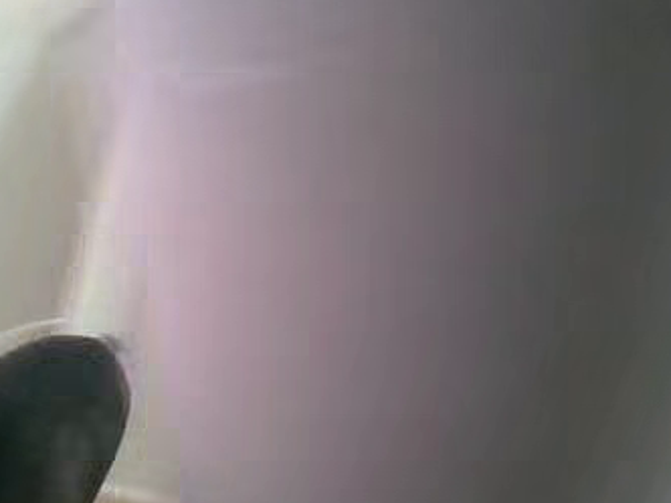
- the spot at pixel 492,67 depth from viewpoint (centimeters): 7.0
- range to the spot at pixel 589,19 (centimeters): 6.7
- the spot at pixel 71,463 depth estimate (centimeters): 7.9
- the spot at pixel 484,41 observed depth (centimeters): 6.9
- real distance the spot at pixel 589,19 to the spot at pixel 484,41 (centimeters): 0.8
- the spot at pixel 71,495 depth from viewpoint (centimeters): 7.9
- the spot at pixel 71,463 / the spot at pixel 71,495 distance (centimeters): 0.3
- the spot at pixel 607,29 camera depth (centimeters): 6.9
